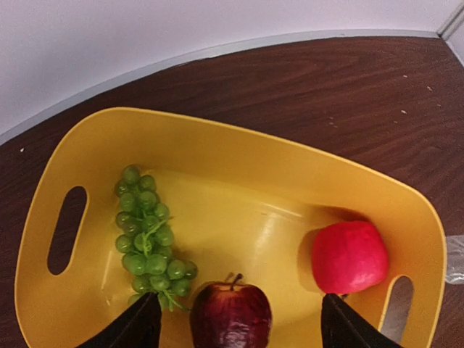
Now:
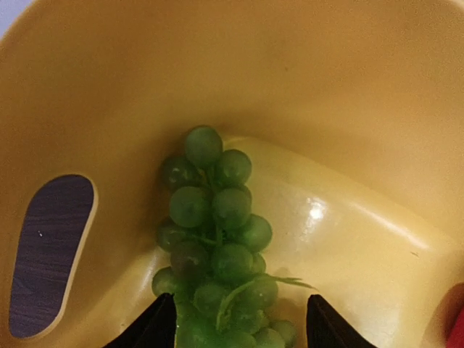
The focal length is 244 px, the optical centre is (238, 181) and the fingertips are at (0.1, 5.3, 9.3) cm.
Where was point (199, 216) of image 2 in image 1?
[132, 206]
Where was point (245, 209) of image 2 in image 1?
[153, 200]
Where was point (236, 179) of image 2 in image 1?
[148, 187]
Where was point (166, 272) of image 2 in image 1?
[121, 236]
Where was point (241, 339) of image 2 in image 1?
[159, 258]
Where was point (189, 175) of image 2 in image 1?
[127, 188]
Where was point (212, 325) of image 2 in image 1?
[143, 254]
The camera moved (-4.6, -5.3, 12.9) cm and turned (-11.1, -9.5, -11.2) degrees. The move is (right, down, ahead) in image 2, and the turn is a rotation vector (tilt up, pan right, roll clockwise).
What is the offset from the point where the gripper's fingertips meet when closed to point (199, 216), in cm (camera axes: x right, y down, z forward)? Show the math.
In image 1: (132, 206)
Lens distortion: small
With the camera's turn undone = (132, 206) rotated by (11.1, 9.5, 11.2) degrees = (178, 142)
Disparity in y = 142 - 216 = -74 px
Pixels from centre = 142 - 181 = -39 px
Depth = (focal length · move down - pixels from centre · move ahead) / disparity = (244 · (-5.3) - (-39) · 12.9) / (-74) = (-1293.2 - (-503.1)) / (-74) = -790.1 / (-74) = 10.7 cm
Right of the camera = (x - centre x) · depth / focal length = (199 - 238) · 10.7 / 244 = -1.7 cm
Down from the camera = (y - centre y) · depth / focal length = (216 - 181) · 10.7 / 244 = 1.5 cm
Offset = (right, down, depth) - fingertips = (-1.7, 1.5, 10.7) - (0.1, 5.3, 9.3) = (-1.8, -3.8, 1.4) cm
Between the fingers? no
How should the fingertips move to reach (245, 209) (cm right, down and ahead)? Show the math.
In image 1: (153, 200)
Lens distortion: small
With the camera's turn undone = (153, 200) rotated by (11.1, 9.5, 11.2) degrees = (198, 140)
Disparity in y = 140 - 209 = -69 px
Pixels from centre = 140 - 181 = -41 px
Depth = (focal length · move down - pixels from centre · move ahead) / disparity = (244 · (-5.3) - (-41) · 12.9) / (-69) = (-1293.2 - (-528.9)) / (-69) = -764.3 / (-69) = 11.1 cm
Right of the camera = (x - centre x) · depth / focal length = (245 - 238) · 11.1 / 244 = 0.3 cm
Down from the camera = (y - centre y) · depth / focal length = (209 - 181) · 11.1 / 244 = 1.3 cm
Offset = (right, down, depth) - fingertips = (0.3, 1.3, 11.1) - (0.1, 5.3, 9.3) = (0.2, -4.0, 1.8) cm
Between the fingers? no
